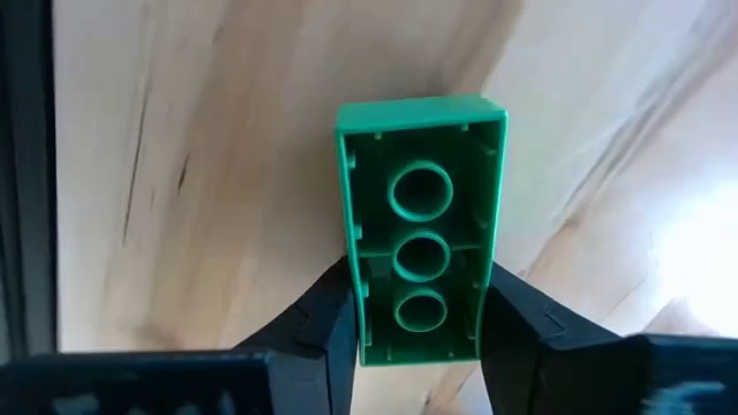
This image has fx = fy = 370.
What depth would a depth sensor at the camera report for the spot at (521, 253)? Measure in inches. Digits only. 4.3
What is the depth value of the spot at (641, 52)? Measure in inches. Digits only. 3.3
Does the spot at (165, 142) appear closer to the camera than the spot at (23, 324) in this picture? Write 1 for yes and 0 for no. 1
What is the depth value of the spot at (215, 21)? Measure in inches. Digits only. 3.1
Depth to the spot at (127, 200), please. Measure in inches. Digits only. 3.8
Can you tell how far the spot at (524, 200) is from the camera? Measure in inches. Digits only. 3.9
